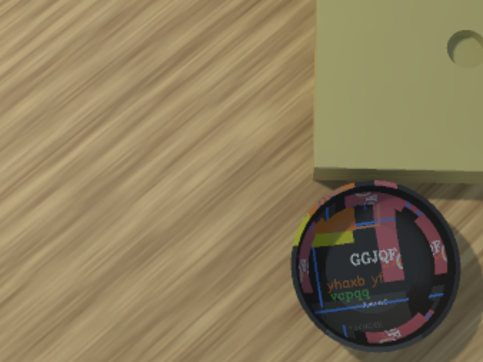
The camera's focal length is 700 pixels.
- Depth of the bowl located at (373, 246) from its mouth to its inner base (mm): 25
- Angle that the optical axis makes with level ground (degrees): 78
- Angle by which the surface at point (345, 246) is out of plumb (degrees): 90
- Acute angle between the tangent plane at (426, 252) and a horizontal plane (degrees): 42
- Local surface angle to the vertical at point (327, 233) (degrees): 52
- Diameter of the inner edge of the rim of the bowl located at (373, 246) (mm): 75
